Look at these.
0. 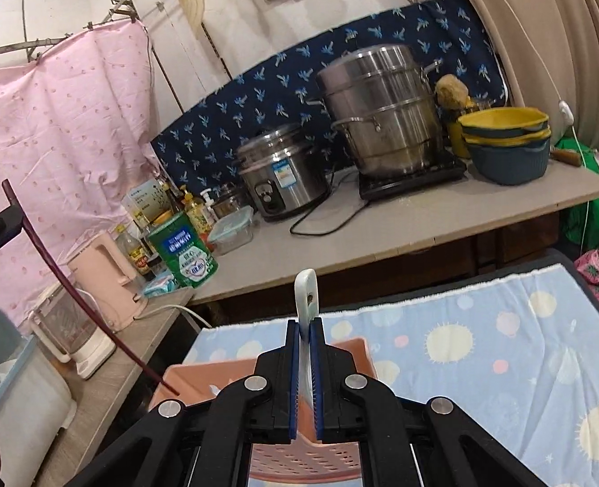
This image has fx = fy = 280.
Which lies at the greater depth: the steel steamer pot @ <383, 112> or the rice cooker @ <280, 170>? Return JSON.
{"result": "rice cooker"}
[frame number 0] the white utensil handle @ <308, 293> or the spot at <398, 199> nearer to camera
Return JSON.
{"result": "white utensil handle @ <308, 293>"}
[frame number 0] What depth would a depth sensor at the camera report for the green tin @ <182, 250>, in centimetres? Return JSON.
{"result_cm": 66.4}
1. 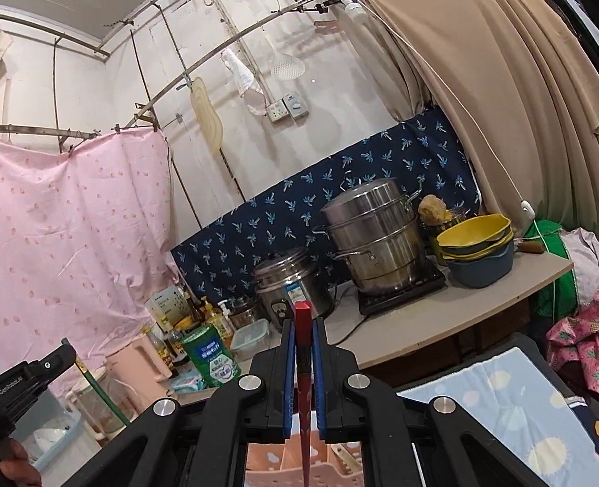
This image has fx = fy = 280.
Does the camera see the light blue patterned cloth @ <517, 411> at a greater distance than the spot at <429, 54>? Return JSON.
{"result": false}
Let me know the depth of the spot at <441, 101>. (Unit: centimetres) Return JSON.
{"result_cm": 86.4}
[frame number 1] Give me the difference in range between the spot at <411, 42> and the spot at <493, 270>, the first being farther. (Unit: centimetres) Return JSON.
{"result_cm": 21.7}
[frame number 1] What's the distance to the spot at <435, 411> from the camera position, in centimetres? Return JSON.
{"result_cm": 5.4}
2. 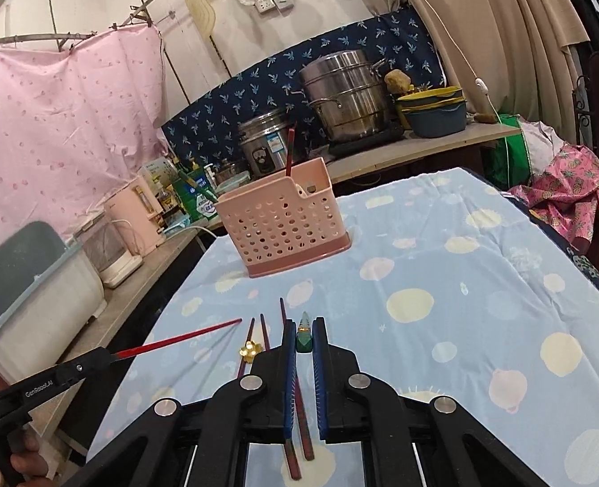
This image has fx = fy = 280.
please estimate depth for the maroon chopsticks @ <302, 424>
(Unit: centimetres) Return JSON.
{"result_cm": 20.8}
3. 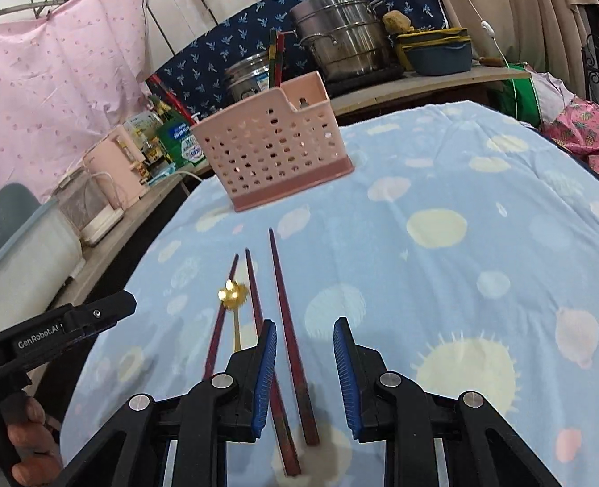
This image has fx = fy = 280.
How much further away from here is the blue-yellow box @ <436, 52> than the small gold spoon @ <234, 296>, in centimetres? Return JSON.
{"result_cm": 32.8}
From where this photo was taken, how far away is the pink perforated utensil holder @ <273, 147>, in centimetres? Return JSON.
{"result_cm": 34.6}
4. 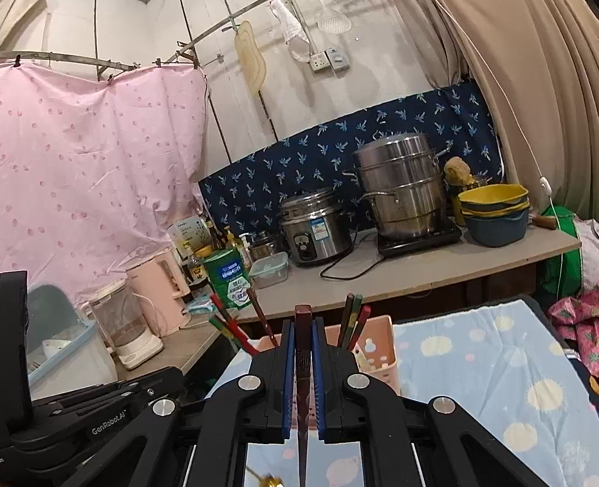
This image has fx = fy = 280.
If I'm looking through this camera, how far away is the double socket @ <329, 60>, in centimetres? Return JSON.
{"result_cm": 110.3}
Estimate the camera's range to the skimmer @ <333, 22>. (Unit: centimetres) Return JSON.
{"result_cm": 89.5}
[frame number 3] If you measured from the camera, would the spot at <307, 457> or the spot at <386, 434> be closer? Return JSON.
{"result": "spot at <386, 434>"}
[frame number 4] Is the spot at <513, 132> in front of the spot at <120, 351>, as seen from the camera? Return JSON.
{"result": false}
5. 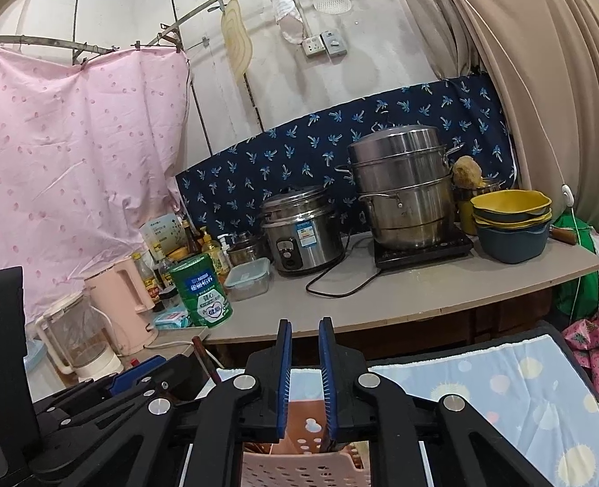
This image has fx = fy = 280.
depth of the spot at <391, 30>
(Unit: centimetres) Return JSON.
{"result_cm": 89.6}
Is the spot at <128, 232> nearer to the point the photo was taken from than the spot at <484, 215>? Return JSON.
{"result": false}
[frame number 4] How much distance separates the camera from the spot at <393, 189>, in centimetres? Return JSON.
{"result_cm": 78.8}
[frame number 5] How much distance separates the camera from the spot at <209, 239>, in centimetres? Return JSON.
{"result_cm": 106.0}
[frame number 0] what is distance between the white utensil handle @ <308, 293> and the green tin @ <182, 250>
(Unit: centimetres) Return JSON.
{"result_cm": 63.3}
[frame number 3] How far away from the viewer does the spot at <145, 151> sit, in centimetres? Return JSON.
{"result_cm": 100.9}
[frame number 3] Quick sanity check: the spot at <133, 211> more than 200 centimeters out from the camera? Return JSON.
{"result": false}
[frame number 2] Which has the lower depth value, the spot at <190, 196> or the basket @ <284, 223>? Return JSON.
{"result": "basket @ <284, 223>"}
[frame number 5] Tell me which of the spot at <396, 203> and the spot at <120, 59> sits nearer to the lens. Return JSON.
{"result": "spot at <396, 203>"}
